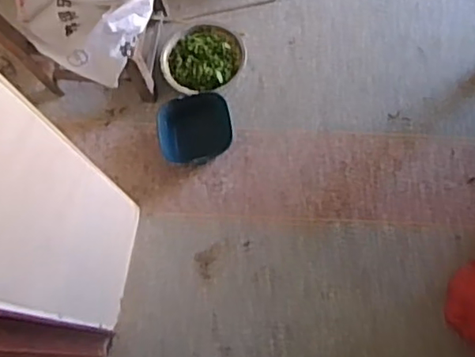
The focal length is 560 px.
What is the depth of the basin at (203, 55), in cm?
173.8
